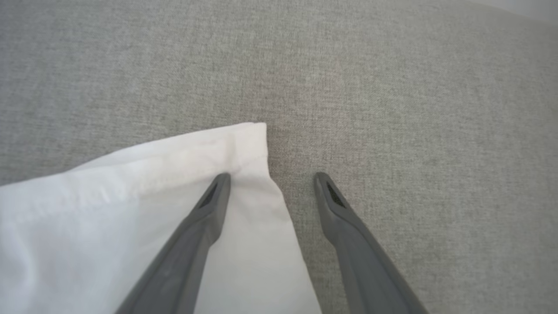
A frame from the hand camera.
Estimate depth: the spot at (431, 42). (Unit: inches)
4.9 in.
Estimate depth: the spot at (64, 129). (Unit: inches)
3.8 in.
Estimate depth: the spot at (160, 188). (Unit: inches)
3.8 in.
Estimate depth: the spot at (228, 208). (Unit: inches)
3.9 in.
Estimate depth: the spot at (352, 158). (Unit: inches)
4.1 in.
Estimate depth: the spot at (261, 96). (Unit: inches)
4.2 in.
